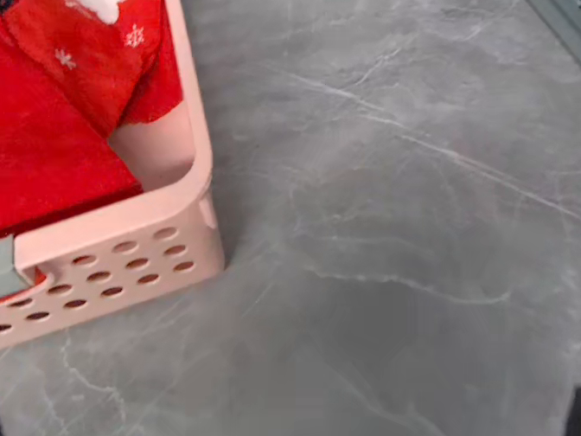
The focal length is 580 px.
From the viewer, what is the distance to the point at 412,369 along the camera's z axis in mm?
246

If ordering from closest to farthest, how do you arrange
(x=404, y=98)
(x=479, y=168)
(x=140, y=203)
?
(x=140, y=203) < (x=479, y=168) < (x=404, y=98)

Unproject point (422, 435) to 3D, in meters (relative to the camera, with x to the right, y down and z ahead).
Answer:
(0.048, 0.071, 0.236)

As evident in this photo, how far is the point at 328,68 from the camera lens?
31.7 cm

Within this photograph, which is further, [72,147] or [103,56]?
[103,56]

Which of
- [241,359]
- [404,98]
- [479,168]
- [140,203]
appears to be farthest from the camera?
[404,98]

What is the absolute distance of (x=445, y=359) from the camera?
24.7 cm

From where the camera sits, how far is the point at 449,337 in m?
0.251

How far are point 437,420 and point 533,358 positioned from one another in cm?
4.5

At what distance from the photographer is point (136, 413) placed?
0.801 feet

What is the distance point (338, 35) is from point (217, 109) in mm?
83

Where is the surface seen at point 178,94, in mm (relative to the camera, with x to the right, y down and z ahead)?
(-60, -63, 307)

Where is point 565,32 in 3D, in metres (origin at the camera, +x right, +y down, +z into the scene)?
(0.155, -0.099, 0.323)

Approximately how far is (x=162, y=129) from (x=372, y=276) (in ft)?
0.416

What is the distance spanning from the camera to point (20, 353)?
25.7 cm

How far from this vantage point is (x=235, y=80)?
1.042ft

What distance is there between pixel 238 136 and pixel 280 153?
0.025m

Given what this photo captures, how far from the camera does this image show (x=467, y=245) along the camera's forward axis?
0.267 meters

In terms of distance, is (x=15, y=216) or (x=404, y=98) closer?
(x=15, y=216)

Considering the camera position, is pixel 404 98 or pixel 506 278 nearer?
pixel 506 278

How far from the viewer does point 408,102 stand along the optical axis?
0.303m

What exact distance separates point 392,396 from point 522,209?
9.9cm

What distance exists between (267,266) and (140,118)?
10.3 cm
